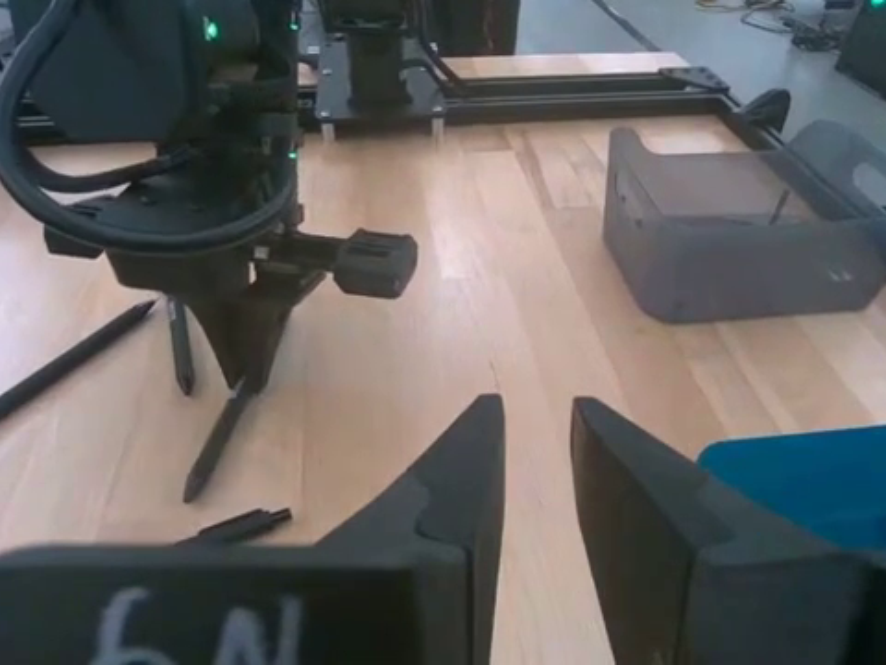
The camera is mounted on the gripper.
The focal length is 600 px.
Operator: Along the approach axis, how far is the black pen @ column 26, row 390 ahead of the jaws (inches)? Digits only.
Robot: 8.2
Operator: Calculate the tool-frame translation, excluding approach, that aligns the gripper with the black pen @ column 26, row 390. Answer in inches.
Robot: 10.8 left, then 3.8 down
